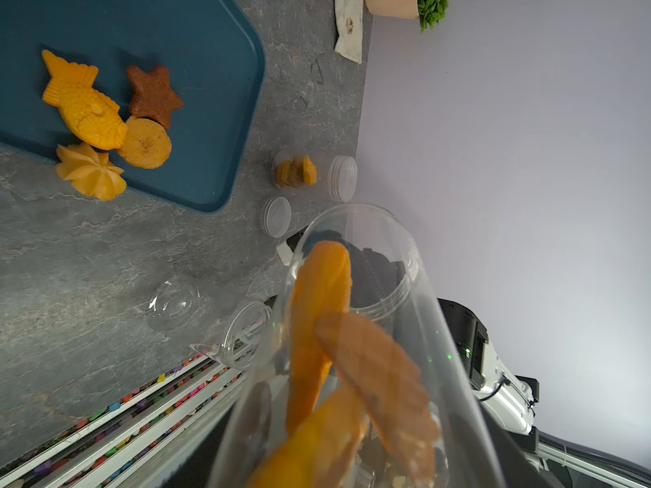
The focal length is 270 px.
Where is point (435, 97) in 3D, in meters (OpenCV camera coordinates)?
(0.281, -0.346, 0.666)

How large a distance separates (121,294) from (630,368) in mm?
955

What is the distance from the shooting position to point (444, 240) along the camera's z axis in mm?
711

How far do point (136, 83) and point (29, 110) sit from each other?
0.07 meters

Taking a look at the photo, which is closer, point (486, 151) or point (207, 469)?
point (207, 469)

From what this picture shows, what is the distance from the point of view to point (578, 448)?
2.046ft

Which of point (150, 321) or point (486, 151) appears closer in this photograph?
point (150, 321)

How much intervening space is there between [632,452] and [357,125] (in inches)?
38.47

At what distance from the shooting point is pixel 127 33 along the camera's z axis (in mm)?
240

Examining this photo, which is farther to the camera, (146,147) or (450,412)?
(146,147)

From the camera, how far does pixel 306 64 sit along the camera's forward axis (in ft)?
1.50

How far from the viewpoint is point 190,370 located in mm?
387

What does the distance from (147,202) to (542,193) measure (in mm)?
752

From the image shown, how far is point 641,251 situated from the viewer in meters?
0.53

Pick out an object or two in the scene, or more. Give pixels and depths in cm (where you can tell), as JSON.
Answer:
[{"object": "fish", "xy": [85, 110], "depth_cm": 21.4}, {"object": "tray", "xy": [191, 63], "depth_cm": 28.9}, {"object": "brown star", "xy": [153, 94], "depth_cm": 24.9}, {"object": "jar", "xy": [376, 274]}]

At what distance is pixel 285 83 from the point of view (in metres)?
0.42

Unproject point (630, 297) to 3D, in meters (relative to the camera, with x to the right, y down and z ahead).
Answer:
(0.674, 0.111, 0.548)

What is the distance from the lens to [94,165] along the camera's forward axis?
21.9 centimetres
